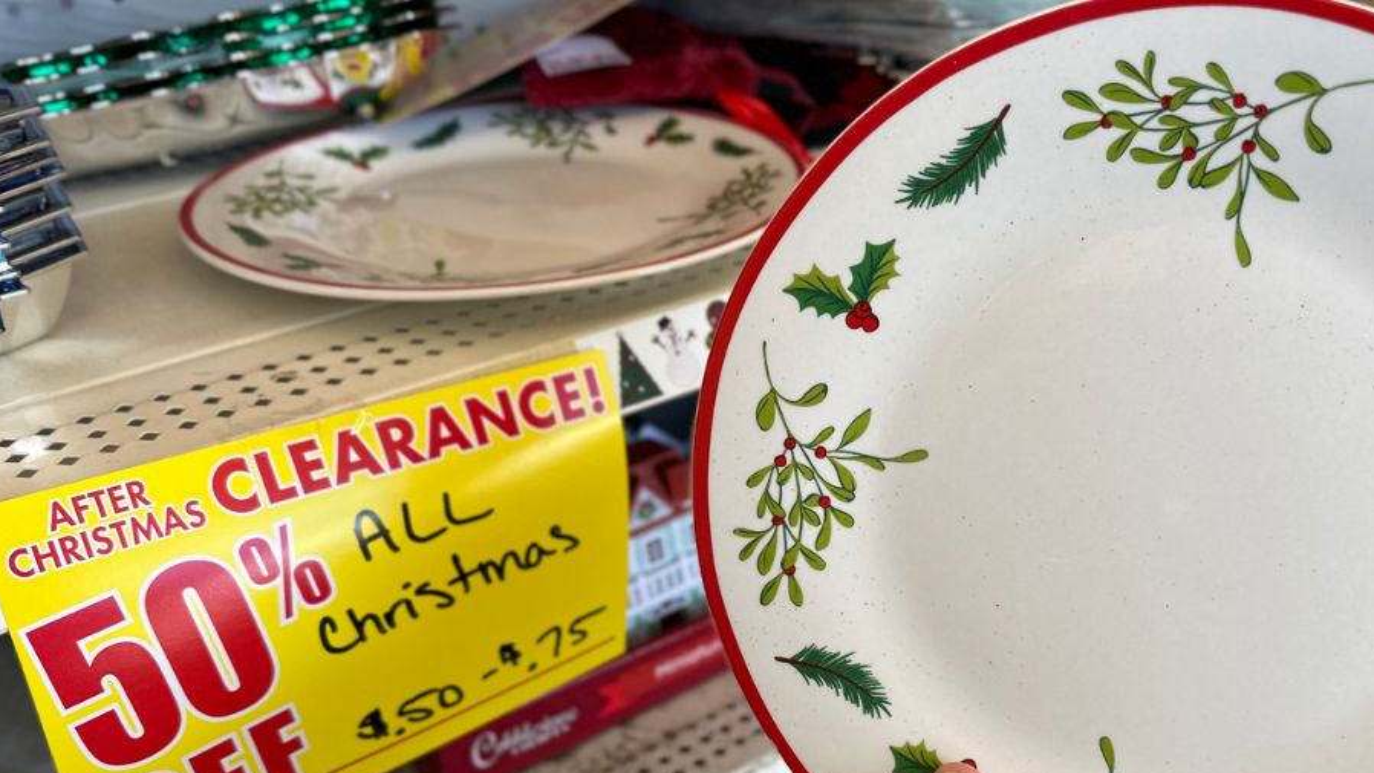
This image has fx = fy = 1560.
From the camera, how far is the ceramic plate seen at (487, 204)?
~66.9 centimetres.
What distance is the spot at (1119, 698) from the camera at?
~55.2 centimetres.
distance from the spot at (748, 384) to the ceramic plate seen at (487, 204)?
~21.3 centimetres.
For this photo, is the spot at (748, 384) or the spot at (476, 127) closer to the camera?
The spot at (748, 384).
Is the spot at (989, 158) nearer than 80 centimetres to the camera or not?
Yes.
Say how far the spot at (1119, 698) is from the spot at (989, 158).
~19.4 centimetres.
